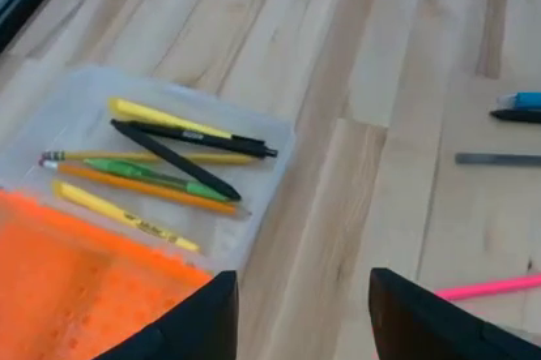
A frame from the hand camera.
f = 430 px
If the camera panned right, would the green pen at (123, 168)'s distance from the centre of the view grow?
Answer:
yes
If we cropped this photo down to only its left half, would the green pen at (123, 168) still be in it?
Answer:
yes
